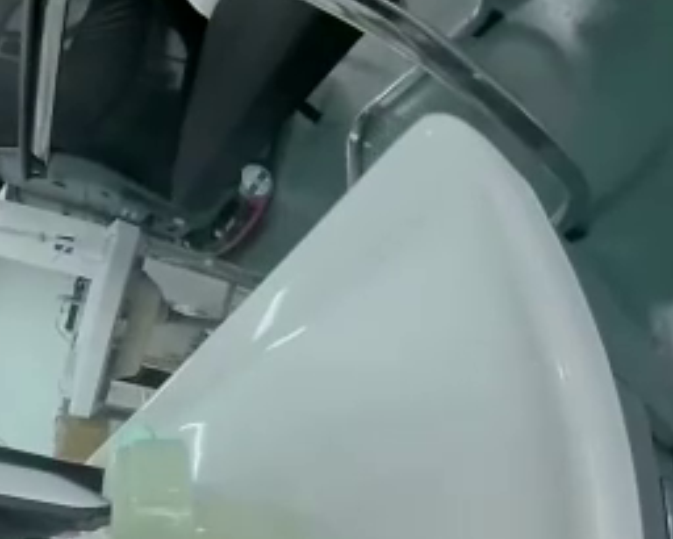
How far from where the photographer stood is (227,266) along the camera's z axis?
0.906 meters

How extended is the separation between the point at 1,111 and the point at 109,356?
22.39 inches

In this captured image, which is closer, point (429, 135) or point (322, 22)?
point (429, 135)

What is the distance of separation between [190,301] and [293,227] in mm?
603

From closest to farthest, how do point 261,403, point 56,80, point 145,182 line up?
point 261,403 < point 56,80 < point 145,182

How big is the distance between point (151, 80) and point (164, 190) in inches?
7.41

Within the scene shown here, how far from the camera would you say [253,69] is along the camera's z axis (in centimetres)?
39.1

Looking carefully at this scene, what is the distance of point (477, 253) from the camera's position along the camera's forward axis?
9.6 cm

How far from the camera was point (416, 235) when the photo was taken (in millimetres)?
110

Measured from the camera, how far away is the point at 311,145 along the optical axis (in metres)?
1.232

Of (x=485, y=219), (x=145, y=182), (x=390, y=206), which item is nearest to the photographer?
(x=485, y=219)

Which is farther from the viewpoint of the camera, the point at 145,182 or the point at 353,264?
the point at 145,182

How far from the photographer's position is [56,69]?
0.947 ft

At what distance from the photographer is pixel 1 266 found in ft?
11.582

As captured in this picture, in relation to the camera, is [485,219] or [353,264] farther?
[353,264]

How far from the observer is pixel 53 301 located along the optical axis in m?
3.887

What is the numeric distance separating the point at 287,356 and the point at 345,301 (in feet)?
0.110

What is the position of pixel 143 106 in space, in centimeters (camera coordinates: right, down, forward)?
(-25.7, -25.1, 52.9)

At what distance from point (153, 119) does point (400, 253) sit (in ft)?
1.800

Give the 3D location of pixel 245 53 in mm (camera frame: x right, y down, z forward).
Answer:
(-81, -239, 425)

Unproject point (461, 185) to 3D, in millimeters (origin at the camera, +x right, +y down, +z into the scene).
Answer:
(29, -20, 101)

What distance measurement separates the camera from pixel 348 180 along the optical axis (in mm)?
947

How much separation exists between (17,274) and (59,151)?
15.183ft
